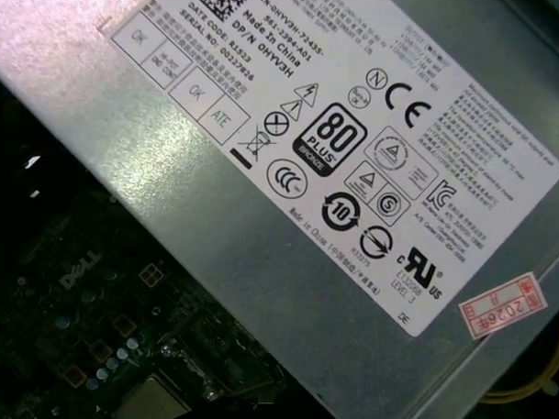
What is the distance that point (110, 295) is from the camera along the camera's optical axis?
19.9cm

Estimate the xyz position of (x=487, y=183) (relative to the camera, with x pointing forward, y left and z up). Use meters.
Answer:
(0.066, -0.038, 0.005)

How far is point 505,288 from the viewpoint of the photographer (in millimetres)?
64

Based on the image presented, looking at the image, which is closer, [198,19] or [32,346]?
[198,19]

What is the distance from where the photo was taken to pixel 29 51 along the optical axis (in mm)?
66

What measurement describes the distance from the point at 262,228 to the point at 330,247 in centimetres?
1.2

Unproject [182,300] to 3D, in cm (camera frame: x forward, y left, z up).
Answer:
(20.1, 5.4, -5.1)

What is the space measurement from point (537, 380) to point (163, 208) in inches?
6.08

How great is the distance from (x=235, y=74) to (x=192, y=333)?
0.17 meters

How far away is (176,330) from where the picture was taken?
0.20 m

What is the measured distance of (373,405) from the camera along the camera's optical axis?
0.06 meters

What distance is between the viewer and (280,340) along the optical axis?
0.06 metres

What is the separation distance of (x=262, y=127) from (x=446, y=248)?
4.0 cm

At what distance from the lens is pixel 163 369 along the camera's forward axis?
0.636 feet

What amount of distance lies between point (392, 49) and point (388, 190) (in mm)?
26

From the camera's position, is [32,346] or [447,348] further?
[32,346]

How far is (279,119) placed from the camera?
0.07 metres

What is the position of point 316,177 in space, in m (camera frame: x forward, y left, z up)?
(0.065, -0.007, 0.006)

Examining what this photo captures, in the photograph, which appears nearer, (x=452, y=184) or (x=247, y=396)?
(x=452, y=184)

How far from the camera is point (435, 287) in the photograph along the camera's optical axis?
0.06 m
